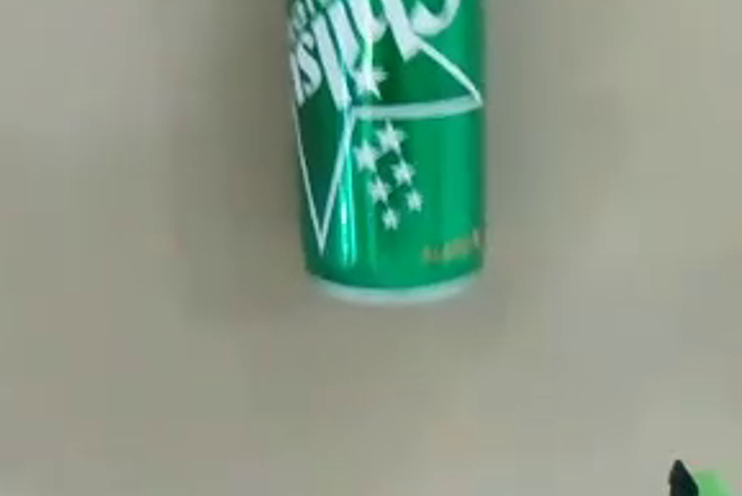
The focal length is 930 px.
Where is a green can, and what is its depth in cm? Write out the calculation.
Pixel: (383, 37)
Edges: (289, 37), (484, 27)
Size in the image = sqrt((484 - 289)^2 + (37 - 27)^2) = 195 px
Actual size ≈ 5.0 cm
Distance = focal length * actual size / size in the image = 930 * 5.0 / 195 = 23.8 cm
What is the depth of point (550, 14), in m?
0.274
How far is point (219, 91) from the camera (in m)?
0.267
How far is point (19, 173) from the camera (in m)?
0.267
